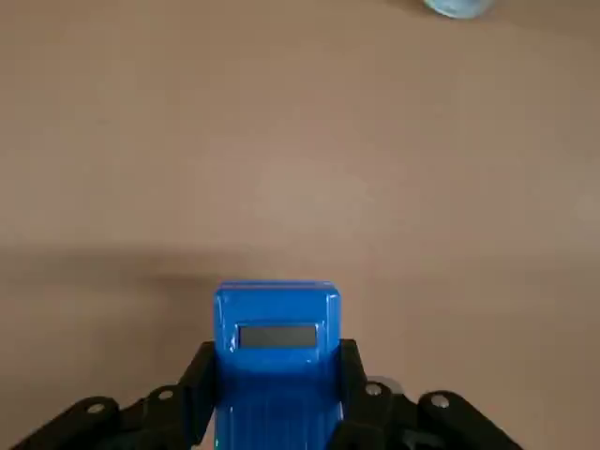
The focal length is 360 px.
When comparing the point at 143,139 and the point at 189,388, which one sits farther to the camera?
the point at 143,139

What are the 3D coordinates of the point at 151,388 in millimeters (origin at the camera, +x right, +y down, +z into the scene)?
(-121, 131, 292)

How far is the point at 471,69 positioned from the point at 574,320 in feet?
0.871

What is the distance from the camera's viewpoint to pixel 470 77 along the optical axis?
0.341 meters

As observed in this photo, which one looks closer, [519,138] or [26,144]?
[26,144]

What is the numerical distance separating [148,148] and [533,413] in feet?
1.411

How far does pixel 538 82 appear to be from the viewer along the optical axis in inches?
13.88

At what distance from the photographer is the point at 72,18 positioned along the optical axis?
0.285m

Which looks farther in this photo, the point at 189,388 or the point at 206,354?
the point at 206,354

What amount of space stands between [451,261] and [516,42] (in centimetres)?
22.2

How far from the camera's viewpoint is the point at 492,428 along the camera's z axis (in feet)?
0.292

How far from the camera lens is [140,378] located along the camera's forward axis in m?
0.291

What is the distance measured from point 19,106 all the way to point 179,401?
0.291m

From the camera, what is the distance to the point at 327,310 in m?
0.139

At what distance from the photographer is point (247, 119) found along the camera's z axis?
0.307m

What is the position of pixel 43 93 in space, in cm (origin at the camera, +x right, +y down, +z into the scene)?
(-20.1, -10.4, 28.2)

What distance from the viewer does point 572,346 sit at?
0.356m
